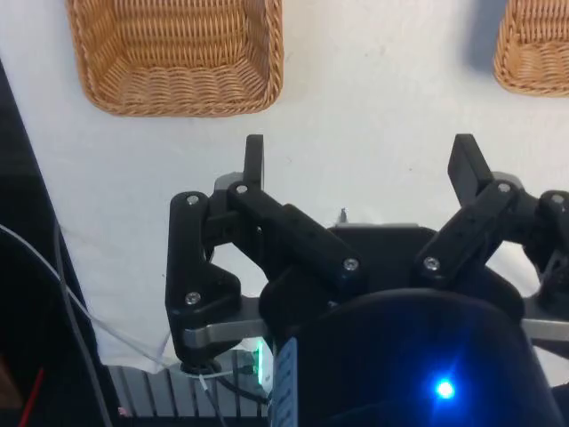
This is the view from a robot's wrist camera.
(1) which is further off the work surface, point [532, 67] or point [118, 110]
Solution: point [118, 110]
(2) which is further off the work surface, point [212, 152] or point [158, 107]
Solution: point [158, 107]
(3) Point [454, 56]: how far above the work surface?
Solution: approximately 0 inches
